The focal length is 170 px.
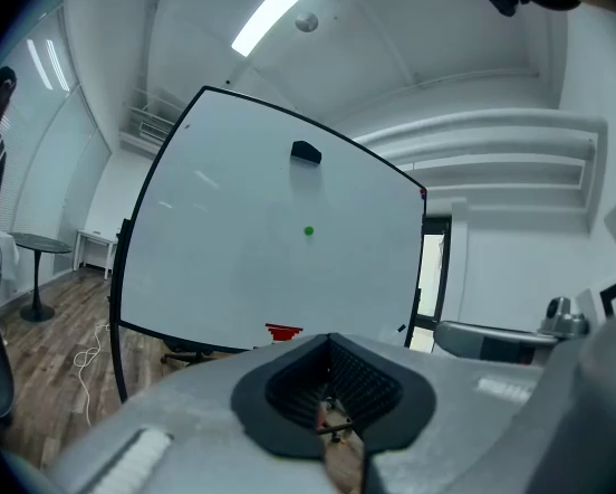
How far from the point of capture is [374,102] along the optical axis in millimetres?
1585

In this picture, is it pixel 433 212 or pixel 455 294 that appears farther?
pixel 433 212

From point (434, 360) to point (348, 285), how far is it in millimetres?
580

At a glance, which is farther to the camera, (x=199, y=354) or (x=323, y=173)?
(x=199, y=354)

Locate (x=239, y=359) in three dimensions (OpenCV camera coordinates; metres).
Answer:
(-0.037, 0.060, 0.078)

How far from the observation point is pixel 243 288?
0.50 meters

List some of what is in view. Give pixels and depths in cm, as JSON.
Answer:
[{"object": "magnet", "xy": [307, 230], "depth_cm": 58.0}]

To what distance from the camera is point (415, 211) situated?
77.6 centimetres

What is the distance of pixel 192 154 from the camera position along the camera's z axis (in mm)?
467

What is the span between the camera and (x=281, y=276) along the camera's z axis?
1.784 feet

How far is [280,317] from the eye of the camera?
53.4 centimetres

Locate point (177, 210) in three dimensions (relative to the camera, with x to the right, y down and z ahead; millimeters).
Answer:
(-404, -111, 451)

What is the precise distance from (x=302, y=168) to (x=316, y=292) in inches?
17.85

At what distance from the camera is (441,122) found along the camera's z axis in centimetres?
62.1

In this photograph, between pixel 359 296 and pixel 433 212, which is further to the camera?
pixel 433 212

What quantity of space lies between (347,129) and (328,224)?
6.384ft

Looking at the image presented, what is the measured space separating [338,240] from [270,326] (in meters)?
0.38

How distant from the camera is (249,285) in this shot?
0.51 m
